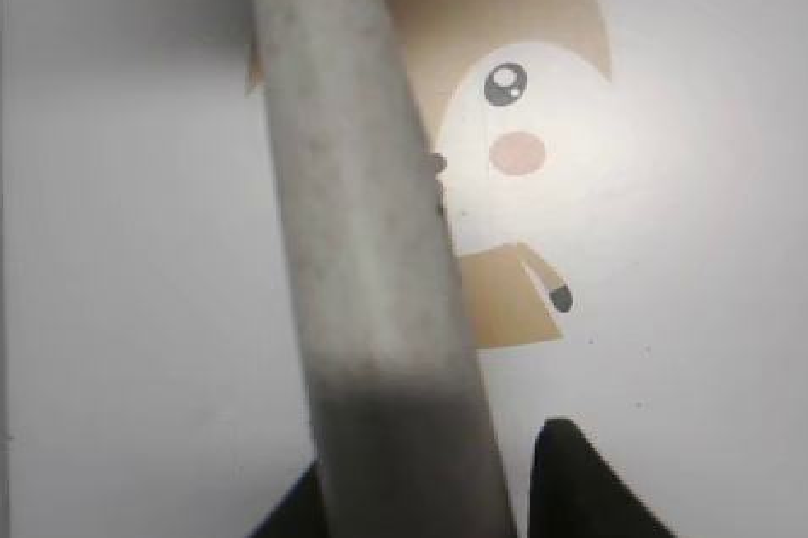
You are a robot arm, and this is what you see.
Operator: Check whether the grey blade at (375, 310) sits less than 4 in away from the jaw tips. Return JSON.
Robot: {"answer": true}
